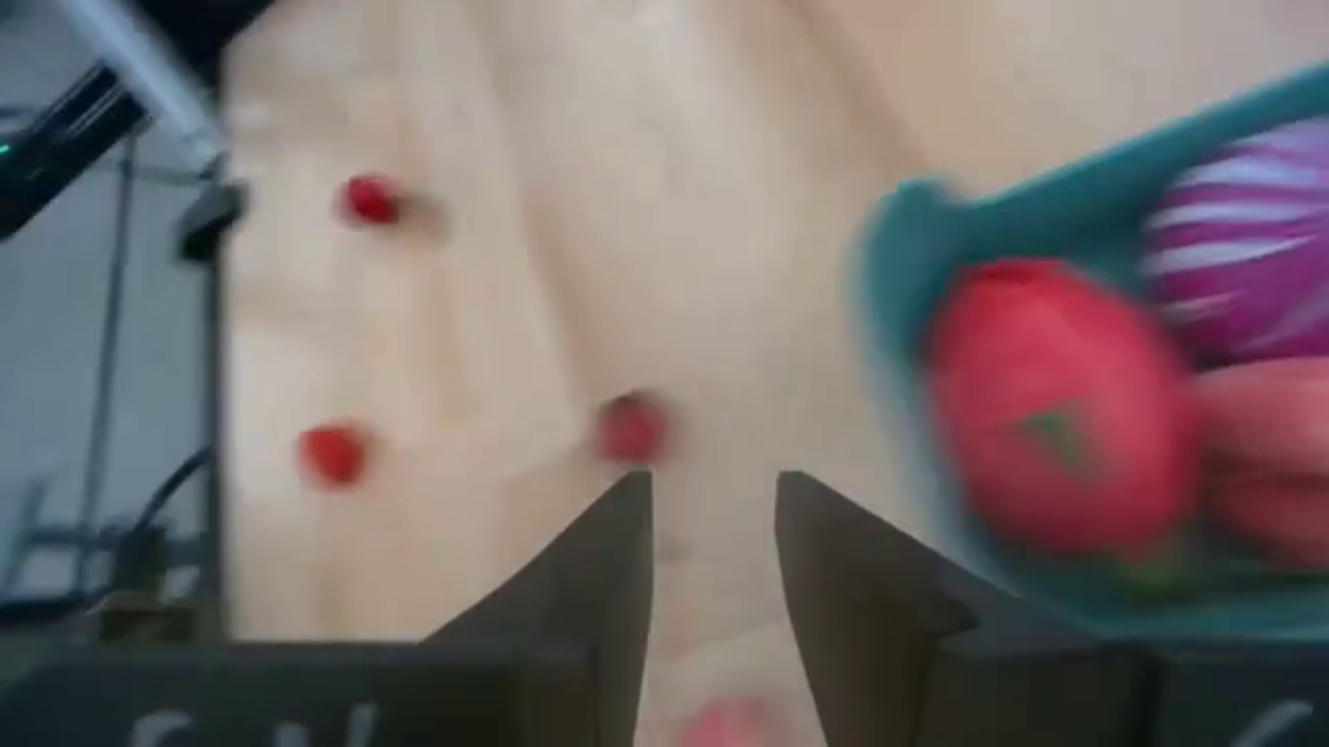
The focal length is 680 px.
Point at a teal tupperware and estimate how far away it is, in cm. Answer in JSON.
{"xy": [1068, 216], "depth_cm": 16.2}
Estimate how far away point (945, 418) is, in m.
0.147
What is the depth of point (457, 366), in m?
0.276
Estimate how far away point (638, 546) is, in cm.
8.0
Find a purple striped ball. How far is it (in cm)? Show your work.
Location: (1238, 225)
Endpoints: (1235, 142), (1235, 360)
Span in the image = 360 - 142 = 218 px
Physical span ≈ 4.6 cm
Depth = focal length * physical span / span in the image = 680 * 4.6 / 218 = 14.3 cm
